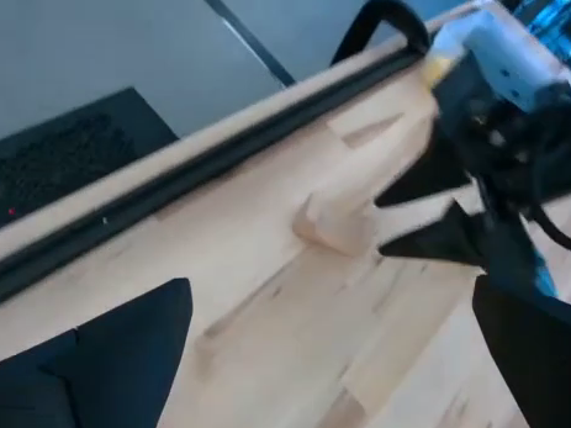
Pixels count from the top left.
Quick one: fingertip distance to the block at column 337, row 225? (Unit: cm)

~26.1 cm.

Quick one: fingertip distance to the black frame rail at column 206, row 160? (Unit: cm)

~25.0 cm.

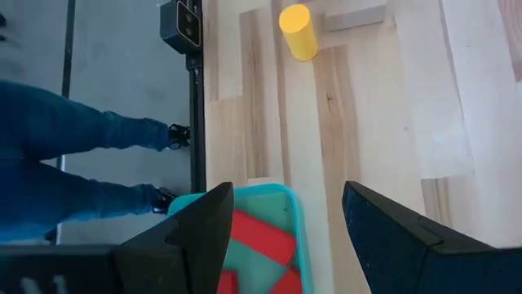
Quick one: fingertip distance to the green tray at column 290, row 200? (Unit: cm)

~18.3 cm.

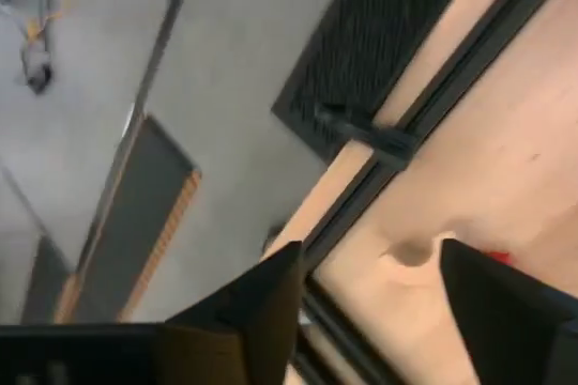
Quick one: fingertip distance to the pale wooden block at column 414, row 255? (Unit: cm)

~16.3 cm.

